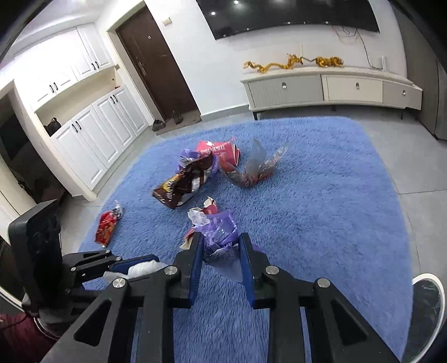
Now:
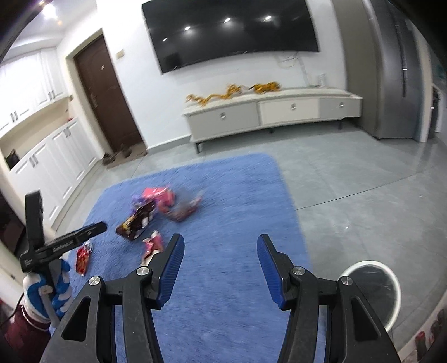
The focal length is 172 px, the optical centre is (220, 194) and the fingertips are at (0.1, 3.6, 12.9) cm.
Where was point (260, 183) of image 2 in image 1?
[353, 152]
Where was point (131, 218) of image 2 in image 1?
[175, 177]
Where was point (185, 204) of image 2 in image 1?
[257, 164]
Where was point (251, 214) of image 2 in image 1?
[349, 190]
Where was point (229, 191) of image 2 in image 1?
[315, 155]
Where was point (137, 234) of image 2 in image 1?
[182, 199]
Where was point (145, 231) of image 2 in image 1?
[194, 197]
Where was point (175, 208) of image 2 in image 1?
[242, 168]
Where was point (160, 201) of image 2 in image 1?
[221, 156]
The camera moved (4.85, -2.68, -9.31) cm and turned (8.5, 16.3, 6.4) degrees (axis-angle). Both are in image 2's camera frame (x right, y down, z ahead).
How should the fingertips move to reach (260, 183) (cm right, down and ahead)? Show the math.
Match in image 1: (353, 152)
Lens distortion: too large to triangulate
Depth by eye ≈ 34.5 cm
Right of the camera = (x − centre x) × depth / focal length = (260 − 220) × 34.5 / 172 = 8.0 cm
Down from the camera = (y − centre y) × depth / focal length = (183 − 194) × 34.5 / 172 = -2.2 cm
From the fingertips = (right, down, depth) − fingertips = (8.0, -2.2, 34.5) − (0.1, 3.6, 12.9) = (7.9, -5.8, 21.6) cm
Is that point where the fingertips would close? no
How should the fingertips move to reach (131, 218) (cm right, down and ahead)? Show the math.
Match in image 1: (175, 177)
Lens distortion: too large to triangulate
Depth by eye ≈ 30.0 cm
Right of the camera ≈ -17.4 cm
Down from the camera ≈ 4.7 cm
From the fingertips = (right, down, depth) − fingertips = (-17.4, 4.7, 30.0) − (0.1, 3.6, 12.9) = (-17.5, 1.1, 17.1) cm
Is that point where the fingertips would close? no
